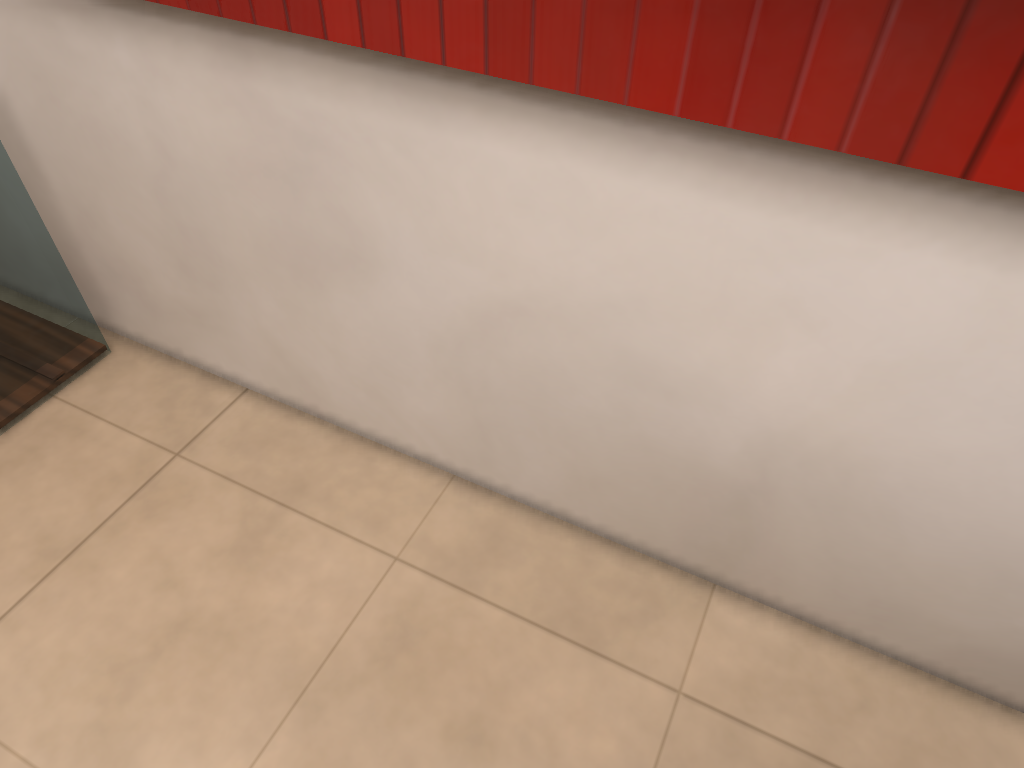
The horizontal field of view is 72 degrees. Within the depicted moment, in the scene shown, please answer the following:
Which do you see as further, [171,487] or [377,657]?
[171,487]

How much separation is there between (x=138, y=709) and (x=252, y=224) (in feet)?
2.444

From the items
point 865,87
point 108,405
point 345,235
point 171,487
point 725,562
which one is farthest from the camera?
point 108,405

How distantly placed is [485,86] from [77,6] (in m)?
0.647

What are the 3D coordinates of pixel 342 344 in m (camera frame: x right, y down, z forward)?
(-0.294, -0.068, 1.231)

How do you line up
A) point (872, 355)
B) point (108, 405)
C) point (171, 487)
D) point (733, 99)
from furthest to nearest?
point (108, 405) → point (171, 487) → point (872, 355) → point (733, 99)

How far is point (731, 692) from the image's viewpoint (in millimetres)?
1061

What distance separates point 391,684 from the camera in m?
1.062

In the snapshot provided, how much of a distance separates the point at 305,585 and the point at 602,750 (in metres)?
0.533

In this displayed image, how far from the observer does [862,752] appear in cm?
100.5

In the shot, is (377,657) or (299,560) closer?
(377,657)

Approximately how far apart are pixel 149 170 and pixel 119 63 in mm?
177

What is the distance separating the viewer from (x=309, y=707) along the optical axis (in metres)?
1.037

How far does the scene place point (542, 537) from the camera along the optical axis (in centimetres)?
124.6

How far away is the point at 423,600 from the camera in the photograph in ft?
3.802

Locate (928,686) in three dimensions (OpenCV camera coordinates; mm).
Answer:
(629, 457, 1072)

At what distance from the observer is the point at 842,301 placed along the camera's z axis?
758mm

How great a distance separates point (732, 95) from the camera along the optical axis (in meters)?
0.630

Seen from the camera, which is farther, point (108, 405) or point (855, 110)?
point (108, 405)

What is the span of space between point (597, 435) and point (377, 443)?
503mm

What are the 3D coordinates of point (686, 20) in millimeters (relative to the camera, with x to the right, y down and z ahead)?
(149, -311, 608)

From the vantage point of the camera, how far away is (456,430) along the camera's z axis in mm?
1242

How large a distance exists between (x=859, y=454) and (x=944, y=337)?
199 mm
